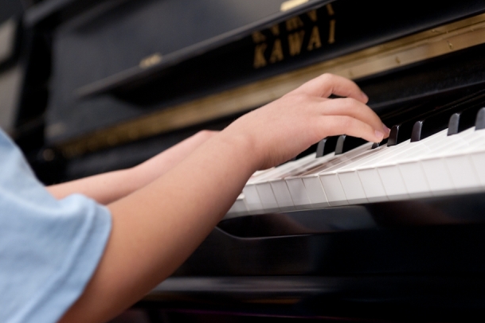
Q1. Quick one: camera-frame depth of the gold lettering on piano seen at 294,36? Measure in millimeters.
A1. 899 mm

